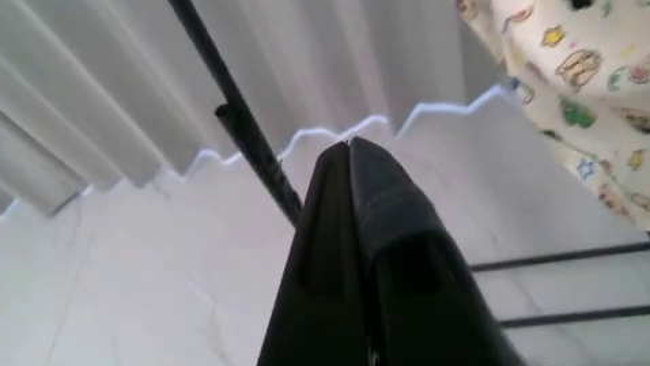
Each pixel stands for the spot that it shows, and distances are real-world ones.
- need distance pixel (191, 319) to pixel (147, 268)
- around 0.258 meters
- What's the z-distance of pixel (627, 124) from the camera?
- around 0.463 meters
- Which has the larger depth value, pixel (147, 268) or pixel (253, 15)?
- pixel (147, 268)
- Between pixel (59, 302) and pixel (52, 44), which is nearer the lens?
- pixel (52, 44)
